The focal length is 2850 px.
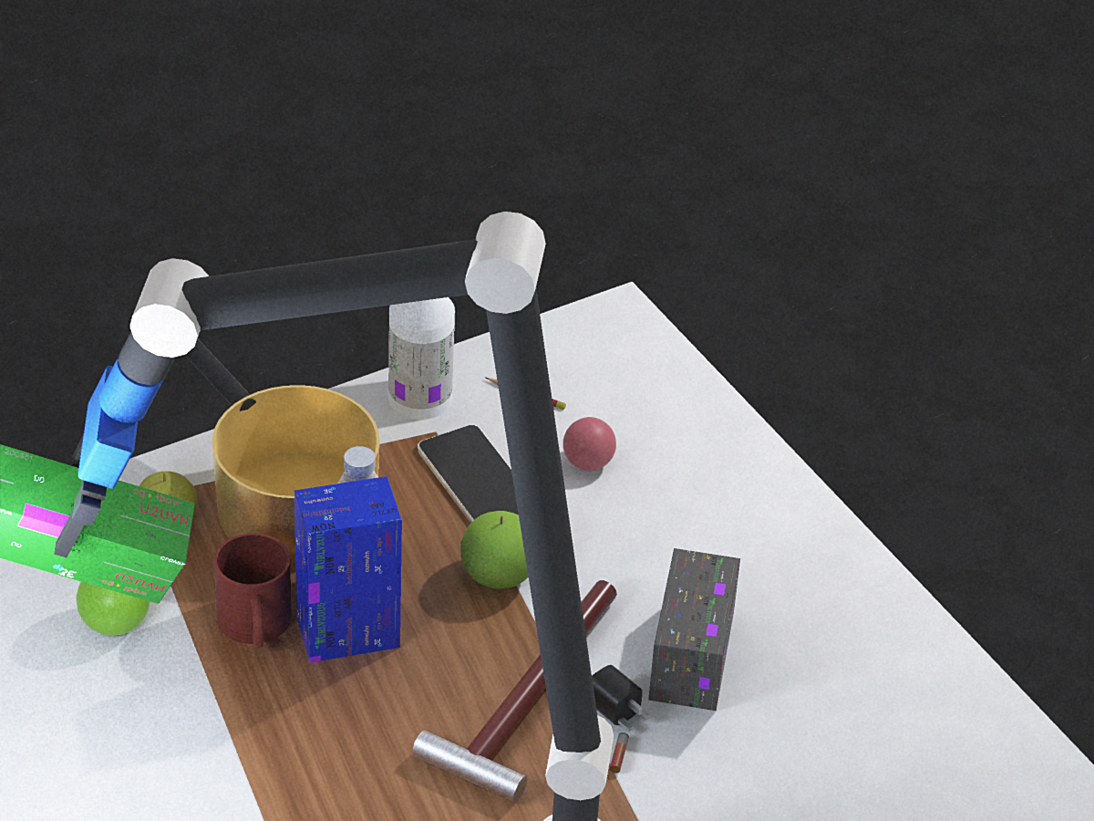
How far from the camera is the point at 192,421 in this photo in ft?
14.185

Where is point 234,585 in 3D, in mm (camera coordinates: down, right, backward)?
(169, -303, -2765)

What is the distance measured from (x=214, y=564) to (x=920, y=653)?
706 millimetres

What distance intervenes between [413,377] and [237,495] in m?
0.270

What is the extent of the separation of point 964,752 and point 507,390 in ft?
2.488

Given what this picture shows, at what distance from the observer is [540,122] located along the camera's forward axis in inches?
194.29

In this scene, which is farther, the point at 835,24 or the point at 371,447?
the point at 835,24

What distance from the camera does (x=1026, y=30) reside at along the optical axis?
17.107 ft

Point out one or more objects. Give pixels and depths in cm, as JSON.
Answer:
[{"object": "ball", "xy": [589, 443], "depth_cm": 298.7}, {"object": "box", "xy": [694, 629], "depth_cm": 274.9}]

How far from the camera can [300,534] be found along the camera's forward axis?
2.730m

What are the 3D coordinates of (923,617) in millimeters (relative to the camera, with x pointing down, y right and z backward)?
(209, 381, -2886)

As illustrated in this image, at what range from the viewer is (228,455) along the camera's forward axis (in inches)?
116.47

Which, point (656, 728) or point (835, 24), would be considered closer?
point (656, 728)

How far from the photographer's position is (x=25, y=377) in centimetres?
438.3

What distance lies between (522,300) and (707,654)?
674 millimetres

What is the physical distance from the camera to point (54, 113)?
4892mm

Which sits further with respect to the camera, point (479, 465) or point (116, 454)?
point (479, 465)

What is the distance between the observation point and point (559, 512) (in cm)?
232.2
